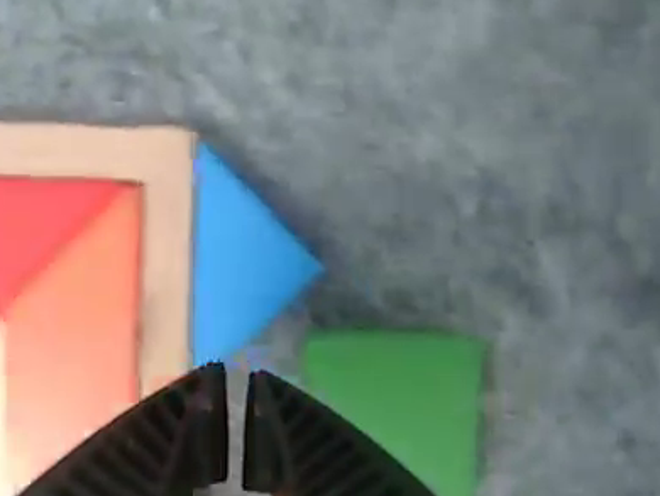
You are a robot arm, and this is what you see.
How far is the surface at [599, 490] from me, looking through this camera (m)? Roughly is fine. 0.16
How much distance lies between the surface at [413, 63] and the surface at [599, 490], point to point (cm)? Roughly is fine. 9
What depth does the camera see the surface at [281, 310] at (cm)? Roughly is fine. 15
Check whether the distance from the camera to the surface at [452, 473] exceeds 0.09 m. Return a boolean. true
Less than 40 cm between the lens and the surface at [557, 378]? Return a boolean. true
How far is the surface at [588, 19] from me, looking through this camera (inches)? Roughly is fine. 6
